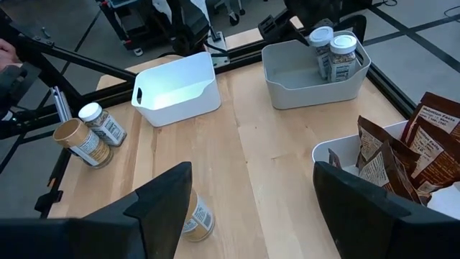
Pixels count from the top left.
Measure the gap from the fingertips to the white-topped jar near 342,44. Round it. Reply in plain English. The white-topped jar near 342,44 sits 41 centimeters from the gripper's fingertips.
